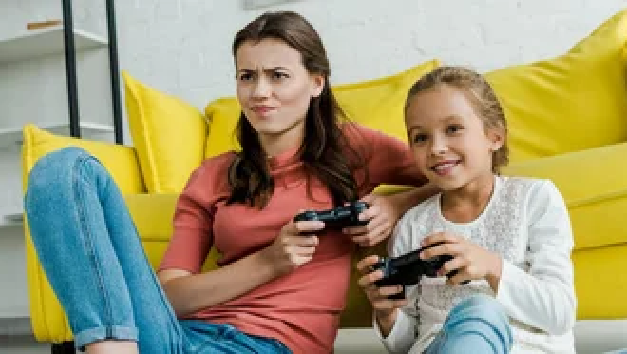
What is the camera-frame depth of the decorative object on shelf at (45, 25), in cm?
283.6
